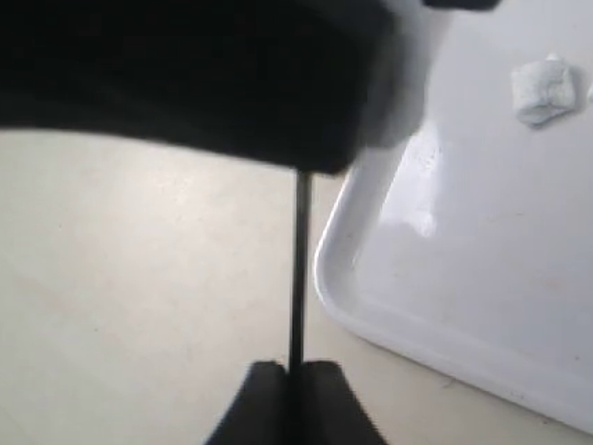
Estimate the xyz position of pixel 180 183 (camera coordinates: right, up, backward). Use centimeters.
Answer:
(-6.5, 2.2, -38.2)

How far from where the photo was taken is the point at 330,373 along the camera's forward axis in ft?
0.360

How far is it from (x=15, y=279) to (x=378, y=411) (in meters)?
0.246

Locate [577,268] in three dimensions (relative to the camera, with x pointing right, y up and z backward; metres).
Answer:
(0.112, -0.018, -0.273)

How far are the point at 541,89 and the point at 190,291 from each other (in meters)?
0.196

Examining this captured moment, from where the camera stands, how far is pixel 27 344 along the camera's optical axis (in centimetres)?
39.9

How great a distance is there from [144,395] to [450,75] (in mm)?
220

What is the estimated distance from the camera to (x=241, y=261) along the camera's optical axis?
34.9 cm

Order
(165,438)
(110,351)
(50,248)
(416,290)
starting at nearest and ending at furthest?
(416,290)
(165,438)
(110,351)
(50,248)

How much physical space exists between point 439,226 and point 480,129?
4.8 cm

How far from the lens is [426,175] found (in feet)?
1.033

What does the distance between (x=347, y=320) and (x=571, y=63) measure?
0.490 ft

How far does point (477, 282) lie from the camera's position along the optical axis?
289mm

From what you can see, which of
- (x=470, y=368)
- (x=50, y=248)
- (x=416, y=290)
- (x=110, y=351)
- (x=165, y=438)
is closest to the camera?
(x=470, y=368)

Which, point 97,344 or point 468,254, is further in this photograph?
point 97,344

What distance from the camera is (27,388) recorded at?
0.389m

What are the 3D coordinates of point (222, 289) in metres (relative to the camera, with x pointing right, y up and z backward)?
(-0.038, -0.034, -0.349)

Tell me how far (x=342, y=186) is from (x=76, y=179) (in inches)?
7.26

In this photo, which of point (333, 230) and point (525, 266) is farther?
point (333, 230)

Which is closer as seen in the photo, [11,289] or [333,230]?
[333,230]

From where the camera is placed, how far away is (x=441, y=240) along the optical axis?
30.3cm

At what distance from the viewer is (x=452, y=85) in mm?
323

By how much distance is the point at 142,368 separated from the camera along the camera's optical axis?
0.357 metres
